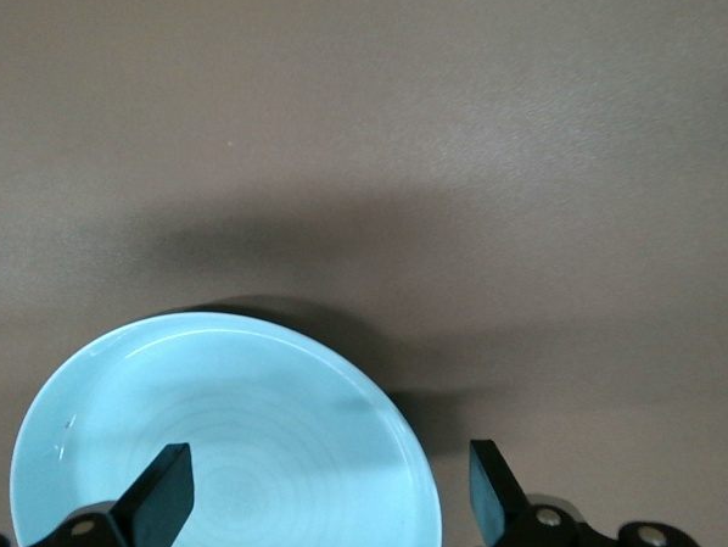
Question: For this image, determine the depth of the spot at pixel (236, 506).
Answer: 21.5cm from the camera.

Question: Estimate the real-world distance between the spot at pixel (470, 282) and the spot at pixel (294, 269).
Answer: Straight line: 7.2cm.

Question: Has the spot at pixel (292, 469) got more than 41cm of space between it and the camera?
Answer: No

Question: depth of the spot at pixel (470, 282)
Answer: I'd estimate 18.9cm.

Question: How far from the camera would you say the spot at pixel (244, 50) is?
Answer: Somewhere near 18.1cm.

